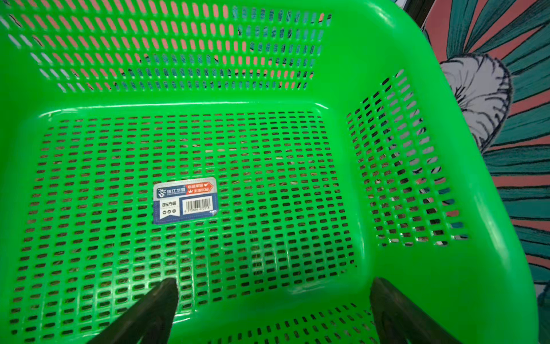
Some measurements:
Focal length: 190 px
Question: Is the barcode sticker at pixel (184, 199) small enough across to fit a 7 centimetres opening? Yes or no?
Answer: Yes.

